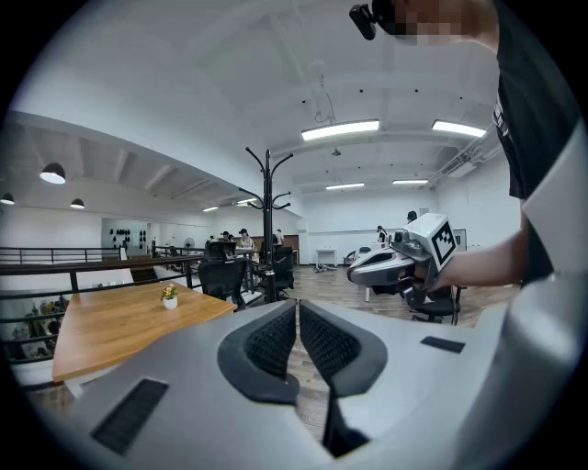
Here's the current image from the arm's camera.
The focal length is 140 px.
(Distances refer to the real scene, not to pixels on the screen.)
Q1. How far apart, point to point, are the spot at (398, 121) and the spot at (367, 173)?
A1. About 2.20 metres.

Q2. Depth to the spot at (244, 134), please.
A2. About 2.44 metres.

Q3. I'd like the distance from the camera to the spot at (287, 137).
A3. About 2.89 metres.

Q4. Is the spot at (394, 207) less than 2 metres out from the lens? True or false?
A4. False.

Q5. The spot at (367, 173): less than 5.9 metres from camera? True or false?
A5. True.

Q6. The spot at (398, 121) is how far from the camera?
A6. About 2.02 metres.

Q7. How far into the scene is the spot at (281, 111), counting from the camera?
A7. About 2.16 metres.

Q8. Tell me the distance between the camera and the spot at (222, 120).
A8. About 1.86 metres.

